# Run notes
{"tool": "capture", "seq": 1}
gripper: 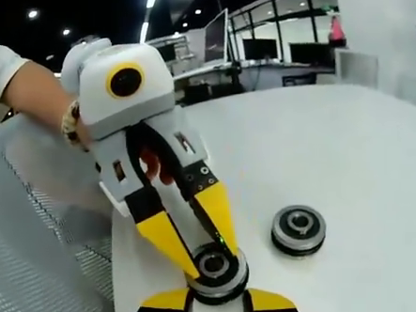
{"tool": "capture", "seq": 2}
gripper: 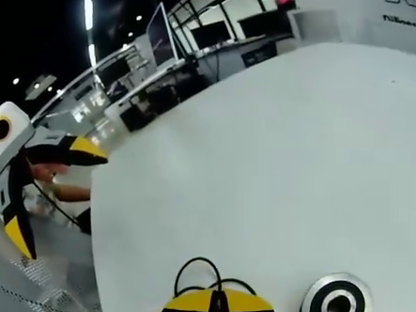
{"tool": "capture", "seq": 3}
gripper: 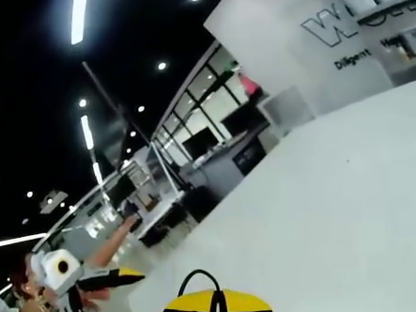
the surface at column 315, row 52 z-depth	185.0 cm
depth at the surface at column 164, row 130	536.8 cm
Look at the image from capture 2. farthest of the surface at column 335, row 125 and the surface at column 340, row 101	The surface at column 340, row 101
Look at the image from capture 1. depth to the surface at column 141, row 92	13.9 cm
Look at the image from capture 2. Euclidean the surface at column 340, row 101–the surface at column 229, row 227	26.0 cm
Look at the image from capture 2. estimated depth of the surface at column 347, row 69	36.7 cm
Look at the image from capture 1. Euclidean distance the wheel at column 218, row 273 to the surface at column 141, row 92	13.6 cm
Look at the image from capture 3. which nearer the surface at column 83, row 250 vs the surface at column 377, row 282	The surface at column 377, row 282
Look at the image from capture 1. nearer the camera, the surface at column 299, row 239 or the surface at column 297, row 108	The surface at column 299, row 239
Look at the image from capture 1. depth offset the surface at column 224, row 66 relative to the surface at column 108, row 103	57.5 cm
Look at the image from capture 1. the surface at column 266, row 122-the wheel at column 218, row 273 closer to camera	The wheel at column 218, row 273
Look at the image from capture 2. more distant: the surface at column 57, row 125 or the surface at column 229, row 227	The surface at column 57, row 125
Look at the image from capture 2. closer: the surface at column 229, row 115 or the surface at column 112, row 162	The surface at column 229, row 115
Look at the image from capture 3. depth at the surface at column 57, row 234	395.7 cm
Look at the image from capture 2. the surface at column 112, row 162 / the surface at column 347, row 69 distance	62.1 cm
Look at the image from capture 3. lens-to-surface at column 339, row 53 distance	169.6 cm
